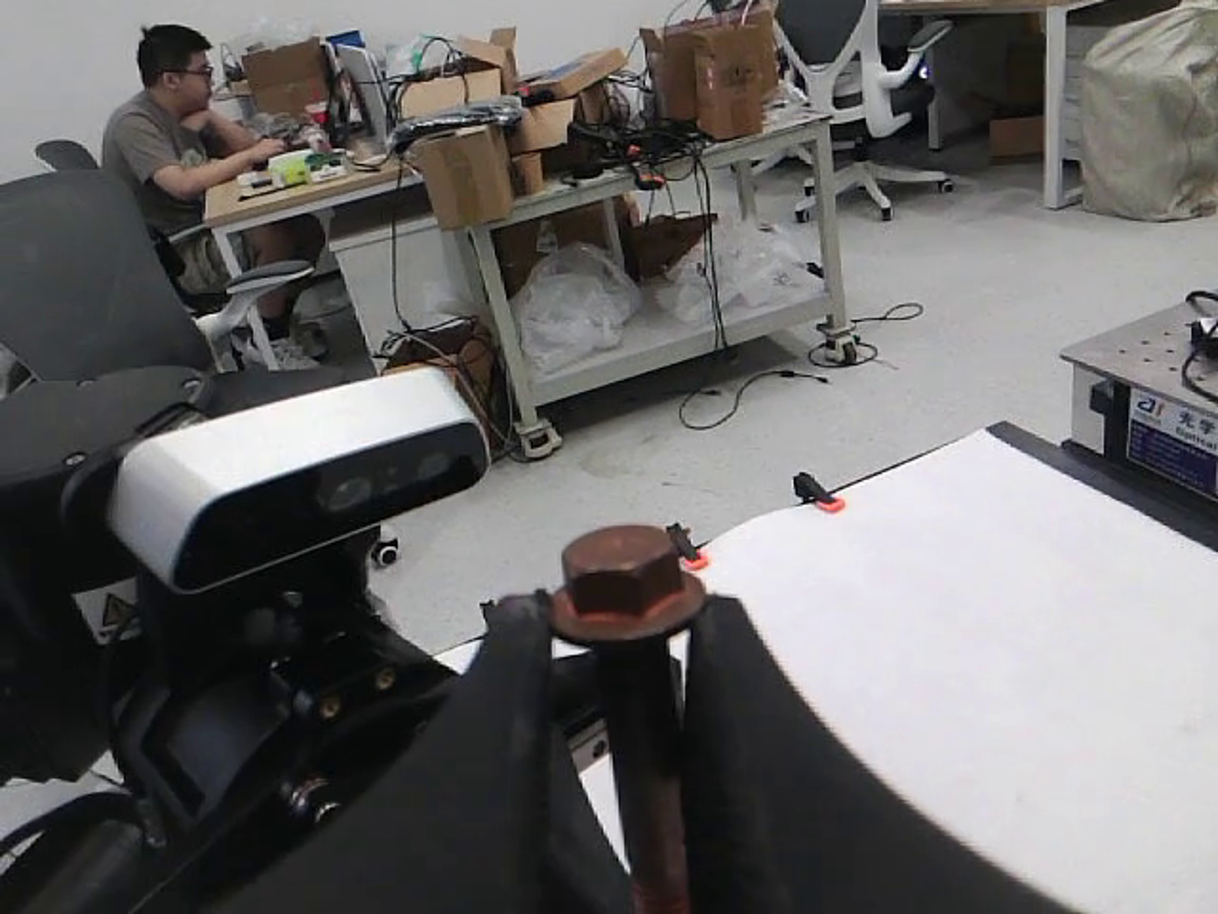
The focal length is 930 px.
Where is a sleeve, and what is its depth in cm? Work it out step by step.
Location: (145, 147)
Edges: (130, 117), (159, 170)
Apparent span = sqrt((159 - 130)**2 + (170 - 117)**2) = 60 px
Real span ~ 18.2 cm
Distance = focal length * real span / apparent span = 930 * 18.2 / 60 = 282.1 cm
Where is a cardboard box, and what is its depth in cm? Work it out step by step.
Location: (463, 166)
Edges: (455, 132), (478, 223)
Apparent span = sqrt((478 - 455)**2 + (223 - 132)**2) = 94 px
Real span ~ 20.3 cm
Distance = focal length * real span / apparent span = 930 * 20.3 / 94 = 200.8 cm
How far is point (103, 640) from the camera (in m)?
0.215
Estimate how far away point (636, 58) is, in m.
3.099
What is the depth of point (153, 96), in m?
2.908
